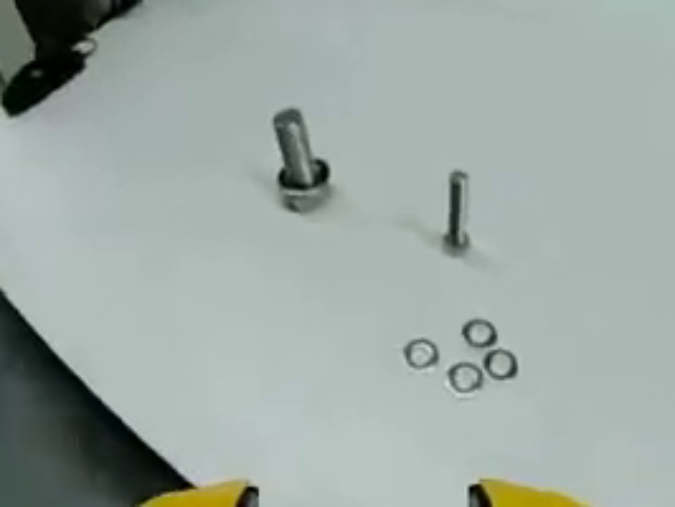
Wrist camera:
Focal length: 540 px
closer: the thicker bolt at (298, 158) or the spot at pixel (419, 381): The spot at pixel (419, 381)
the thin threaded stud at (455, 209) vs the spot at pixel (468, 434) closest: The spot at pixel (468, 434)
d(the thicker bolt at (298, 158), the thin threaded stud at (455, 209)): 10.5cm
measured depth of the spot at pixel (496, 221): 32.6cm
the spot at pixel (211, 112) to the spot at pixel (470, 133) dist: 21.9cm
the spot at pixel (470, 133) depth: 38.1cm
